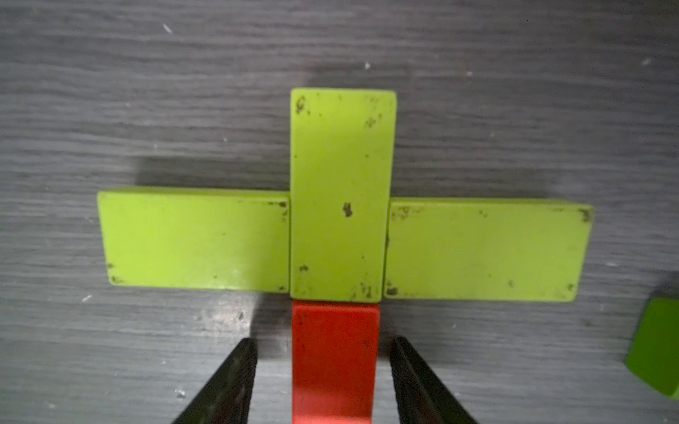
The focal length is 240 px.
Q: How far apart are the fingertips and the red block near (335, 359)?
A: Something like 0.7 in.
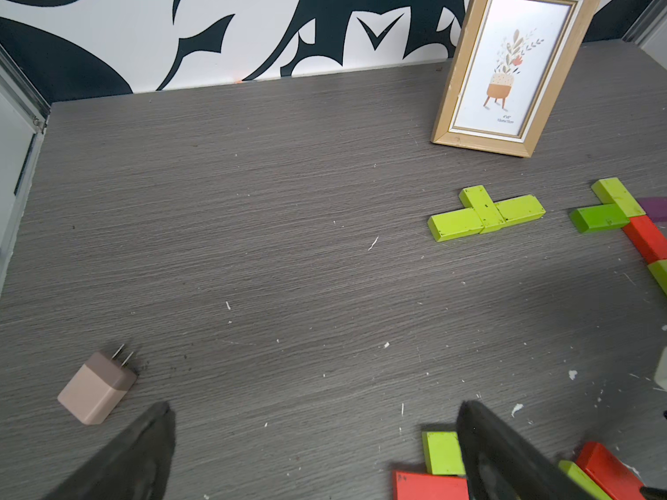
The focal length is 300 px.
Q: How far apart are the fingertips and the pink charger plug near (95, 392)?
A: Something like 10.2 in.
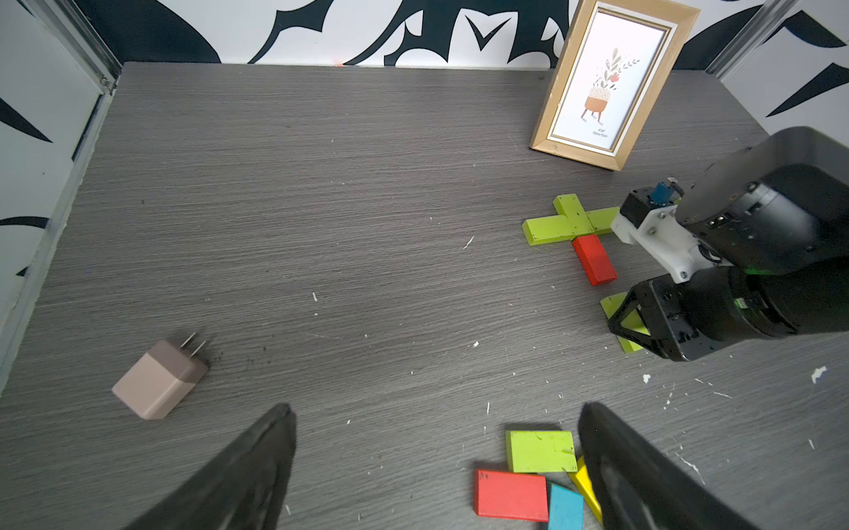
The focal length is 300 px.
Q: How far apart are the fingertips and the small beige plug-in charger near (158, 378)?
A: Something like 10.7 in.
